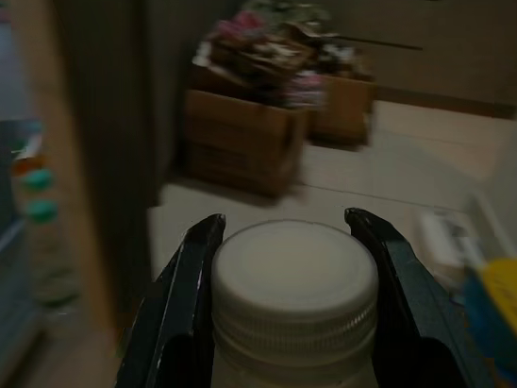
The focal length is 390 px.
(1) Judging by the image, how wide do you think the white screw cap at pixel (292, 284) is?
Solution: Roughly 31mm.
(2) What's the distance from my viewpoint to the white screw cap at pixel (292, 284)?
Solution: It's about 73mm away.
